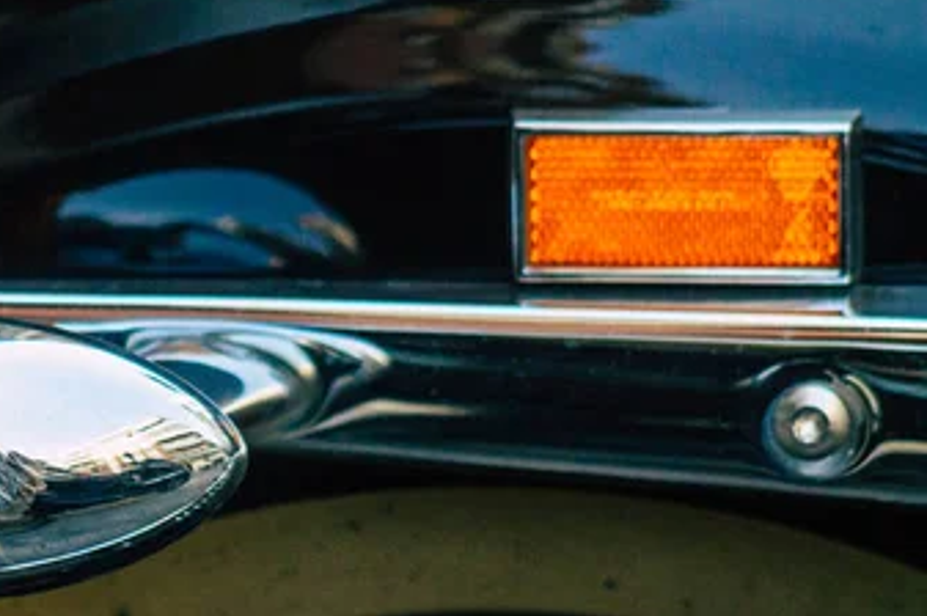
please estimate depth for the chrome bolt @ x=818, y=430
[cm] Approximately 74.5 cm.
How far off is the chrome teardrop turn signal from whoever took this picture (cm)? Approximately 73.4 cm.
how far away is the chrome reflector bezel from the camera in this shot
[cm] Approximately 74.9 cm.
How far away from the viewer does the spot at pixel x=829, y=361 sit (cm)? Approximately 74.4 cm.
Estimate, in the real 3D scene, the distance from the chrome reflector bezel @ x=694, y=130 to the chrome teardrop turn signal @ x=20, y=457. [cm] Approximately 18.1 cm.
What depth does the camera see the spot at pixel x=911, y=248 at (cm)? Approximately 74.9 cm.
